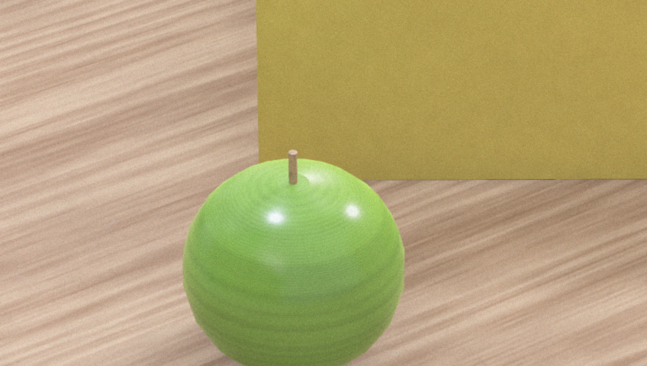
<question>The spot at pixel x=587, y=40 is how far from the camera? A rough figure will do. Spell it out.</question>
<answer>eighty centimetres</answer>
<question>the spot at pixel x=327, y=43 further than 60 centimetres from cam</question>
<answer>yes</answer>
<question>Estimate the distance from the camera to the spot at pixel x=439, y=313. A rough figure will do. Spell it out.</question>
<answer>seventy-seven centimetres</answer>
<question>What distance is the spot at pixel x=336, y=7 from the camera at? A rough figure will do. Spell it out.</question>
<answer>seventy-nine centimetres</answer>
